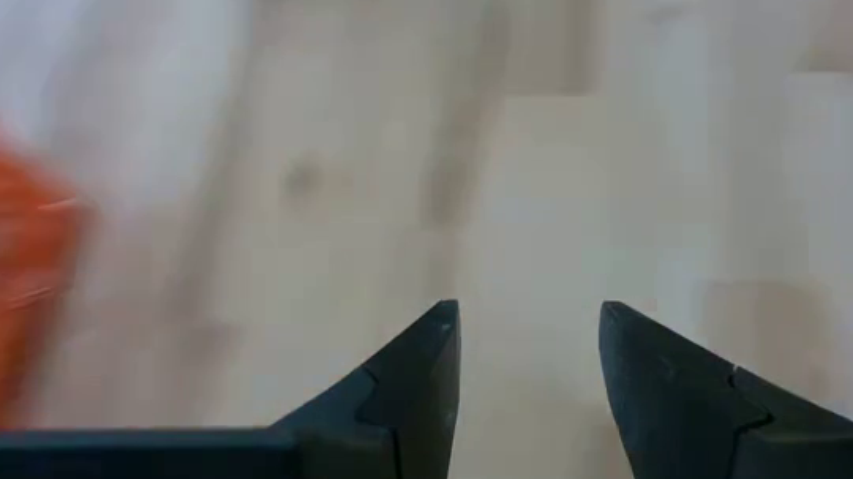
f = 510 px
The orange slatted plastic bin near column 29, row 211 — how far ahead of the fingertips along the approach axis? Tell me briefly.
10.1cm.
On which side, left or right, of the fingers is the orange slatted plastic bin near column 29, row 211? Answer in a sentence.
I'm going with left.
